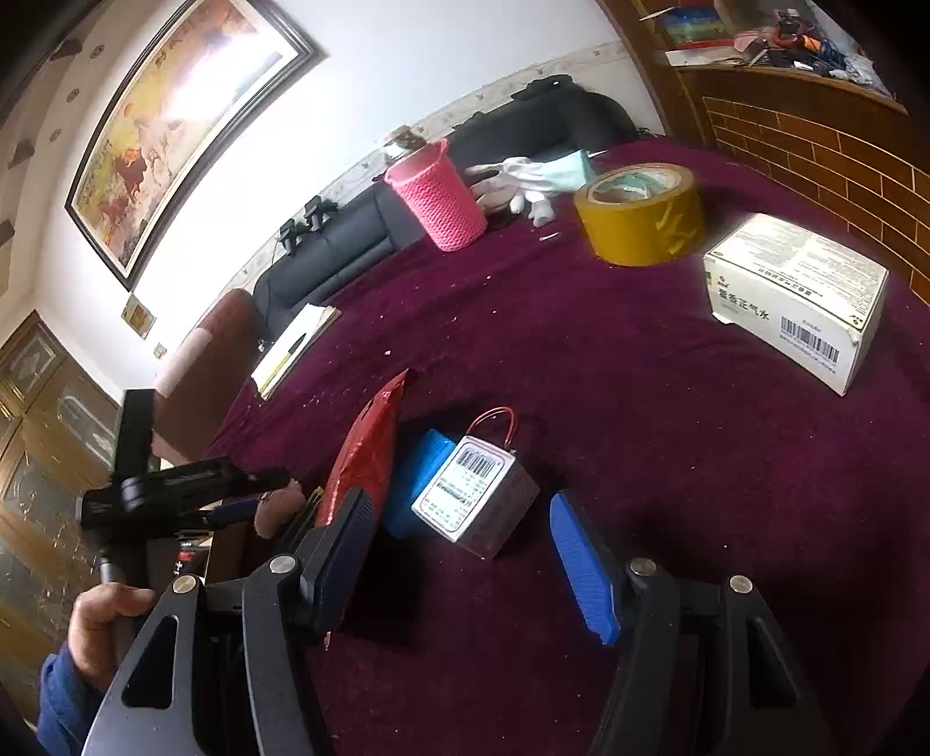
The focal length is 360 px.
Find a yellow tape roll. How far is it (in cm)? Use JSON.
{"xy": [639, 216], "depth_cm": 20.8}
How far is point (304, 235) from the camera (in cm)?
144.1
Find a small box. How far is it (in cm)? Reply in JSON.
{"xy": [476, 500], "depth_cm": 15.3}
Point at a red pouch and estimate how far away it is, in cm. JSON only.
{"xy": [365, 454], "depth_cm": 19.7}
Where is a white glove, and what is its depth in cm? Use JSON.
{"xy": [523, 181], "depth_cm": 38.9}
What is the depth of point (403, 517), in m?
0.198
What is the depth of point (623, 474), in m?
0.157
